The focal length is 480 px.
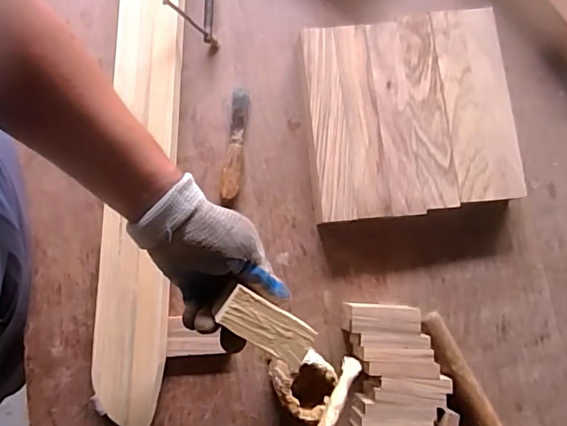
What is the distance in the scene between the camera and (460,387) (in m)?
0.619

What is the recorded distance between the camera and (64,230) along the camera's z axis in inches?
22.87

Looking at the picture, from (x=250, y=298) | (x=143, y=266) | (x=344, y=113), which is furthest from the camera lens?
(x=344, y=113)

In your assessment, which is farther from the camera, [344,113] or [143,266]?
[344,113]

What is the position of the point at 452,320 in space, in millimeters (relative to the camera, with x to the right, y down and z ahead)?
(203, 130, 652)

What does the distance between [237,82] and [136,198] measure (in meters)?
0.319

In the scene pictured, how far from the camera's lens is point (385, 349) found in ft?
1.961

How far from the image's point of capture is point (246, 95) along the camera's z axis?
0.635m

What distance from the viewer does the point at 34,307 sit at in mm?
563

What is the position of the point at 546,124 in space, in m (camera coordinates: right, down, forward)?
(0.355, -0.126, 0.721)

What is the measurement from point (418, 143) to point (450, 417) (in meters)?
0.320

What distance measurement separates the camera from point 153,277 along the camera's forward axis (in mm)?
549

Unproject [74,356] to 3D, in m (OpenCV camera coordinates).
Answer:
(-0.257, 0.174, 0.567)

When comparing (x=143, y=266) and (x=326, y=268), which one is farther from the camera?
(x=326, y=268)

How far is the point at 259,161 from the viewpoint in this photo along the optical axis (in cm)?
63.6

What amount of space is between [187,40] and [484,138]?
1.316ft

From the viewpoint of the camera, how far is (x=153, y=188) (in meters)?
0.385

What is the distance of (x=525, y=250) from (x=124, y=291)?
50.5cm

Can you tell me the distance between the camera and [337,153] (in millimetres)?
613

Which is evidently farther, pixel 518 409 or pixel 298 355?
pixel 518 409

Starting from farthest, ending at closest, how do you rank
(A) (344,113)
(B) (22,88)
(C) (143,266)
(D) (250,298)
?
(A) (344,113)
(C) (143,266)
(D) (250,298)
(B) (22,88)

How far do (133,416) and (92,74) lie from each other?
0.390 metres

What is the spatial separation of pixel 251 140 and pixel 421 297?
0.965 ft
